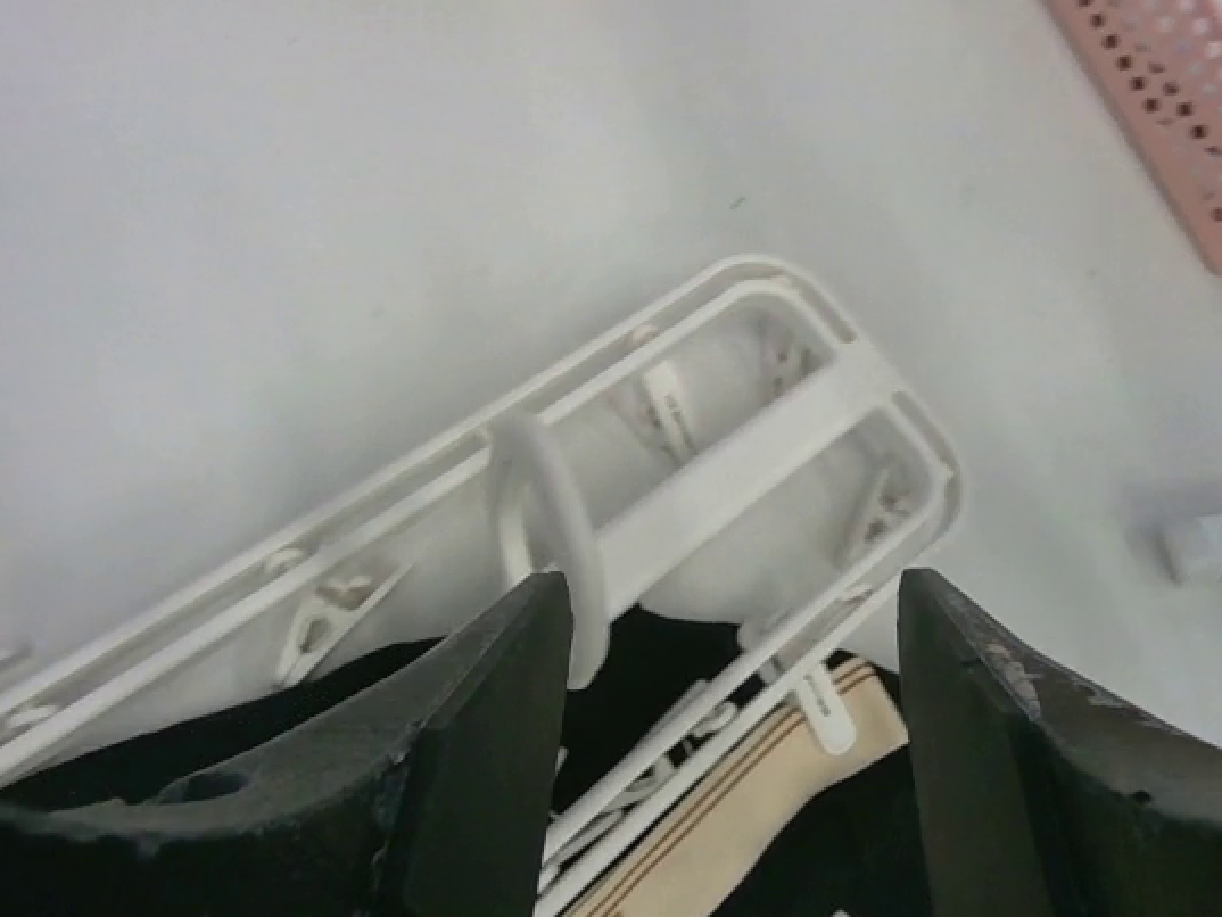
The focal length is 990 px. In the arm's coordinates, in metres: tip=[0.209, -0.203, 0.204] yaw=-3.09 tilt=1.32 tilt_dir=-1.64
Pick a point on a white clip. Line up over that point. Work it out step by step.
White clip: at (337, 604)
Where the gripper would land: (482, 753)
Error right in the image ≈ -0.049 m
Error up in the image ≈ 0.043 m
Image right, in the arm's axes = (cos(yaw), sin(yaw)) = (cos(-3.09), sin(-3.09)) = (-0.999, -0.052)
Image up, in the arm's axes = (-sin(yaw), cos(yaw)) = (0.052, -0.999)
Move = error right × image right + error up × image up = -0.049 × (-0.999, -0.052) + 0.043 × (0.052, -0.999) = (0.051, -0.040) m
New position = tip + move = (0.209, -0.203) + (0.051, -0.040) = (0.260, -0.243) m
Length of the move = √(0.051² + (-0.040)²) = 0.065 m
Lined up before the move (within 0.02 m)? 0.065 ≥ 0.02, so no
